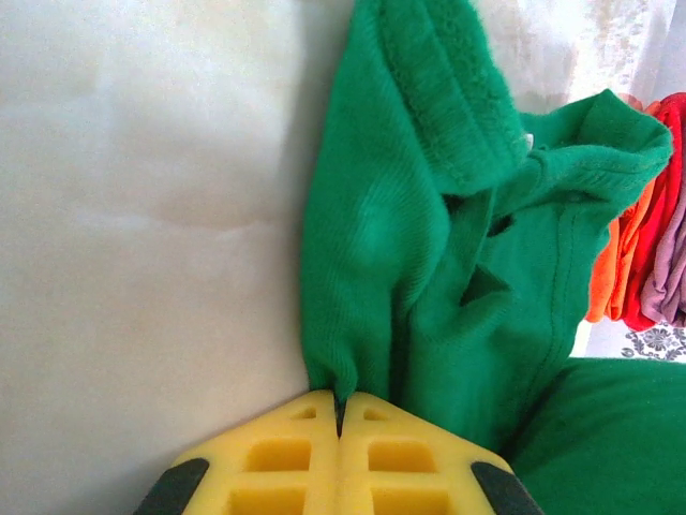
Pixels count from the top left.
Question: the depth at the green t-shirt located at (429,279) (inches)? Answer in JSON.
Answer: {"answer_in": 3.5}

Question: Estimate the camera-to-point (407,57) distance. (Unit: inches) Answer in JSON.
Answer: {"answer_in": 2.7}

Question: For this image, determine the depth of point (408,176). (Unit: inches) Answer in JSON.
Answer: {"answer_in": 2.8}

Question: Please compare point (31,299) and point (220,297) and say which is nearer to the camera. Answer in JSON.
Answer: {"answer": "point (31,299)"}

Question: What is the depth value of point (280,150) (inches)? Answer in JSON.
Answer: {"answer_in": 2.7}

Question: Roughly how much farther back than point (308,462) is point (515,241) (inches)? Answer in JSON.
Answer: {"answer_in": 2.0}

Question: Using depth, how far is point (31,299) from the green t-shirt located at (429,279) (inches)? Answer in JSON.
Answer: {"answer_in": 2.7}

